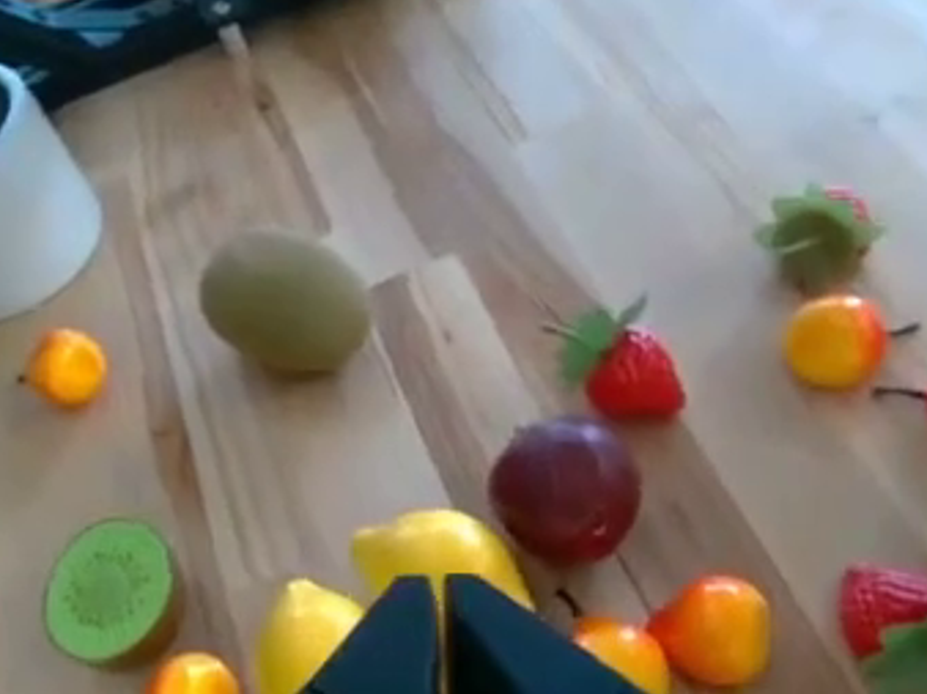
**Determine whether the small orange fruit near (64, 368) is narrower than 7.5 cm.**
Yes

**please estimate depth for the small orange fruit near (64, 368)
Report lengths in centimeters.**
37.0 cm

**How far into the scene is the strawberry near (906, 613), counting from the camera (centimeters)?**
24.1 cm

